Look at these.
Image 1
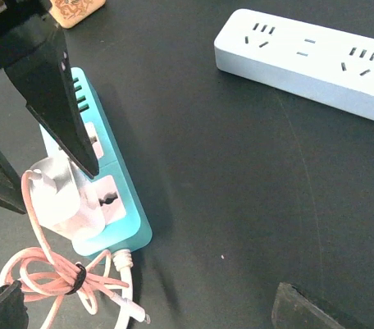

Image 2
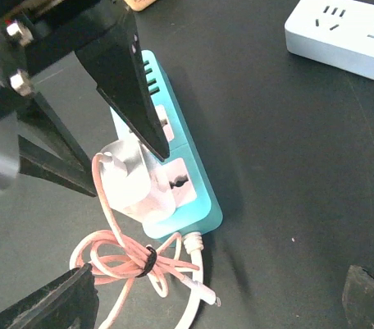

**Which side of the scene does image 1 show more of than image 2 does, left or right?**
right

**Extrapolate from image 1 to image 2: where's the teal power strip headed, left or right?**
right

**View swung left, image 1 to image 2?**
yes

